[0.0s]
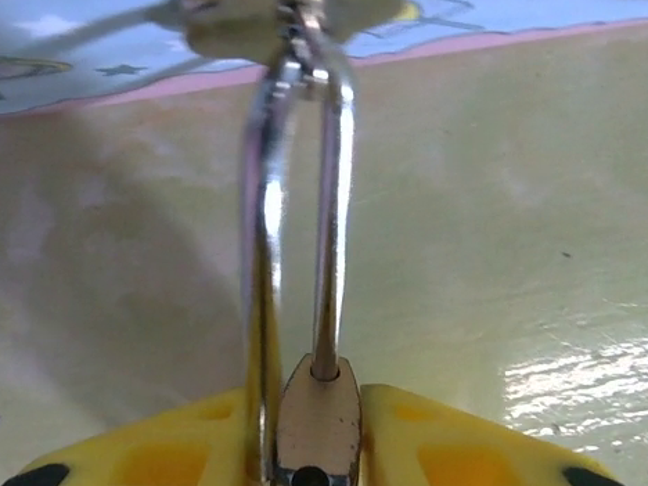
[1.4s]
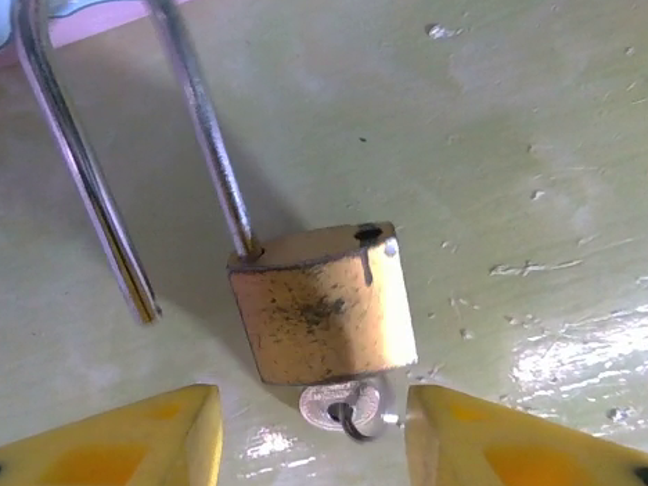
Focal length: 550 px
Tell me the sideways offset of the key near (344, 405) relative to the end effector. Right 0.6 cm
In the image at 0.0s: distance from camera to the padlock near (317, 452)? Approx. 7.7 cm
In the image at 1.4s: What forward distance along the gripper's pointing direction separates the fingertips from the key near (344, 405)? Approx. 0.8 cm
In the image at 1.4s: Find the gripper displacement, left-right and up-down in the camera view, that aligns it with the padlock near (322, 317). Right 0.2 cm; up 1.1 cm
